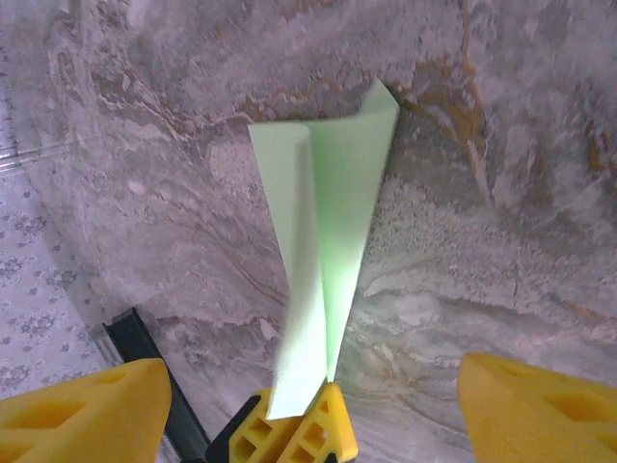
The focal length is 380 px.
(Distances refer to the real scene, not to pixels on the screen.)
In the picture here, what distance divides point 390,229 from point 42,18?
36.8 cm

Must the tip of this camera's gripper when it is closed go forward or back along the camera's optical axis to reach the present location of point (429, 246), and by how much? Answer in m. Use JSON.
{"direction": "forward", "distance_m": 0.054}

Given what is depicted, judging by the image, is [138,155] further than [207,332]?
No

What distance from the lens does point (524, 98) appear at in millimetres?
105

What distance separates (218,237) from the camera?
0.868ft

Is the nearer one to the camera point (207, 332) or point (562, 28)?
point (562, 28)

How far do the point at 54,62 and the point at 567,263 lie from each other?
433 millimetres

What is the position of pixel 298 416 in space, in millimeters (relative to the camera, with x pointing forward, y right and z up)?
(195, -6, -96)

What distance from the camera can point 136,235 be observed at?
386 mm

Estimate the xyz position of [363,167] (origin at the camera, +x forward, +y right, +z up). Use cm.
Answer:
(15.0, 2.2, 2.6)

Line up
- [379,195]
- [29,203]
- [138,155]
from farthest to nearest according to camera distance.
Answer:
[29,203]
[138,155]
[379,195]

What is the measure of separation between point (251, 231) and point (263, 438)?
11.4 cm

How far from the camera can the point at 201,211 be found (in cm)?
26.6

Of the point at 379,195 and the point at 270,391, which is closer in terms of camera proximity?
the point at 379,195

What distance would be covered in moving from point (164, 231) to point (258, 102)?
19.0 centimetres

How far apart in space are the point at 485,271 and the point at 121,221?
0.377 metres

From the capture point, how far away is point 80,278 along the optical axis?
2.297ft

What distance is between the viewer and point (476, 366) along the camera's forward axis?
0.084 m

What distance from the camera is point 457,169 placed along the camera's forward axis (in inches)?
5.00

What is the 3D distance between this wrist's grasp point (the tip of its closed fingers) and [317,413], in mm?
115

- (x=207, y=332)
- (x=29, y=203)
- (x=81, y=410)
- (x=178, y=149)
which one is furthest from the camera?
(x=29, y=203)

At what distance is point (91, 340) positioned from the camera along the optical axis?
0.679m

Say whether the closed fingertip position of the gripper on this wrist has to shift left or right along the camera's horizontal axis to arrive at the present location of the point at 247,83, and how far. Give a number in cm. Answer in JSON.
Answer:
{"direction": "left", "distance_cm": 3.1}

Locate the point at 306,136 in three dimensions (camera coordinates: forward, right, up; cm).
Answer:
(16.0, -0.2, 4.0)

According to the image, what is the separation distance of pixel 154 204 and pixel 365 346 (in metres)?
0.218

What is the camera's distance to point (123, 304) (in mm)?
552

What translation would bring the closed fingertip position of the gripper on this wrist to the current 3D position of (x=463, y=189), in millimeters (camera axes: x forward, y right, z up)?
(35, 51, 50)
